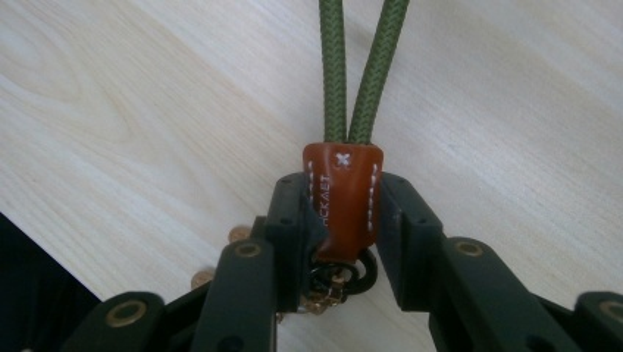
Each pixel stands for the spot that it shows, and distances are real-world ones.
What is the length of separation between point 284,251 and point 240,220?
0.07 metres

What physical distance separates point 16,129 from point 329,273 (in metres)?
0.15

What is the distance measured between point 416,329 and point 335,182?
86 mm

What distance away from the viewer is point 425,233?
0.07 m

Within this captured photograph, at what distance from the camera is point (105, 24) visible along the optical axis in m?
0.14

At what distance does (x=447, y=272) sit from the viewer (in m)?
0.07

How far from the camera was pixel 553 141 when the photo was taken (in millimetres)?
127

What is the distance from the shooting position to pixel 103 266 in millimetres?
138

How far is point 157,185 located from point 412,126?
0.360 feet

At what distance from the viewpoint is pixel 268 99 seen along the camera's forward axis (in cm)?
13.4

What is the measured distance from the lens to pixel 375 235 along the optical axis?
9.0 centimetres

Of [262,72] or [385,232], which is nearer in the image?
[385,232]

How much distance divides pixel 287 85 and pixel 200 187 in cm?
5.6

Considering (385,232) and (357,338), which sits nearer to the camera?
(385,232)

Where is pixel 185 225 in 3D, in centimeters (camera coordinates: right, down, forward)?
(-5.3, 2.1, 13.6)

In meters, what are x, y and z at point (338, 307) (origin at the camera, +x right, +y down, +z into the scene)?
(0.012, 0.055, 0.133)

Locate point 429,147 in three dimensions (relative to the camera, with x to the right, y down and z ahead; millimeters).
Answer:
(49, -12, 130)

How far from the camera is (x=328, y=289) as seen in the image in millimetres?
90

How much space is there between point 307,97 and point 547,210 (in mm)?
107

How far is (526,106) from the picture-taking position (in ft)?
0.42
